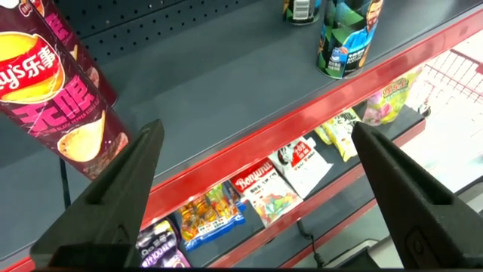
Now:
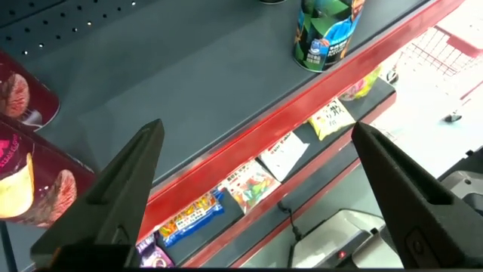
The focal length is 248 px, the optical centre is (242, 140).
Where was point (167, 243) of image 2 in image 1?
[188, 248]
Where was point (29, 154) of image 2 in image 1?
[103, 111]
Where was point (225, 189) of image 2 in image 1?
[248, 201]
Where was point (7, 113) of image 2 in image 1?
hidden
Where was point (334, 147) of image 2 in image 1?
[358, 170]
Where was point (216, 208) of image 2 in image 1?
[237, 218]
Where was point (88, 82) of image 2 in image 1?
[141, 82]
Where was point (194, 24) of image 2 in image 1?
[231, 41]
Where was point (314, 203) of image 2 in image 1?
[338, 232]
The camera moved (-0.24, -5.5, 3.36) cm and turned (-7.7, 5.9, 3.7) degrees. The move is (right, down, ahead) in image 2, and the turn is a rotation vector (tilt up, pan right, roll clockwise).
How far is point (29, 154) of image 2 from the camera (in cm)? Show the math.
Match in image 1: (103, 111)
Lens distortion: small
Corrected for the turn = (103, 111) rotated by (7.7, -5.9, -3.7) degrees = (60, 84)
Parallax in y = 84 - 154 = -70 px
Pixels from centre = 84 - 140 = -56 px
Depth = (focal length × move down - pixels from centre × move ahead) / parallax = (248 × (-5.5) - (-56) × 3.36) / (-70) = (-1364 - (-188.16)) / (-70) = -1175.84 / (-70) = 16.8 cm
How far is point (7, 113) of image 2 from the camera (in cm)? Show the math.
Match in image 1: hidden, so can't triangulate
Depth by eye ≈ 26.1 cm
